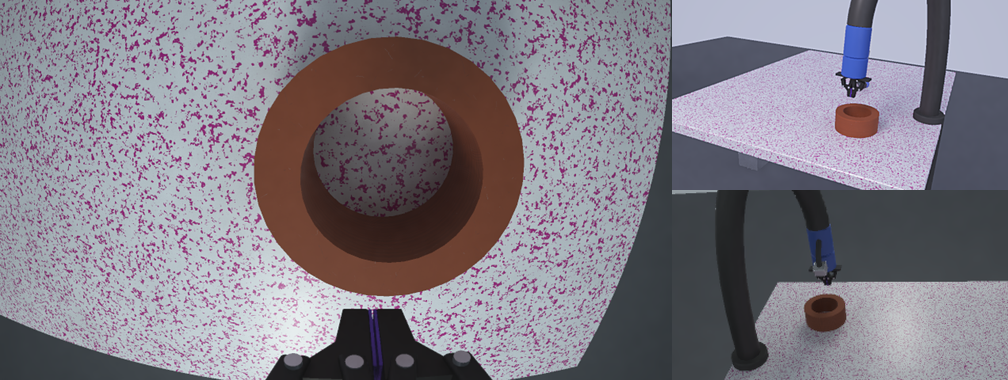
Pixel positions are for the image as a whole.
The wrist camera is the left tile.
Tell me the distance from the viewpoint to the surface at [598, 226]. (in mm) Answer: It's about 192 mm away.
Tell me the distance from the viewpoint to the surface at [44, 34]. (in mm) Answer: It's about 161 mm away.
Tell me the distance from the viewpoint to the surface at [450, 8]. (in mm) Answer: It's about 153 mm away.
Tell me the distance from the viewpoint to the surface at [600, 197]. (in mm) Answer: It's about 184 mm away.
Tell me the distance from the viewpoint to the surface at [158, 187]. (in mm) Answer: It's about 197 mm away.
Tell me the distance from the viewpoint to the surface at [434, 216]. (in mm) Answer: It's about 172 mm away.
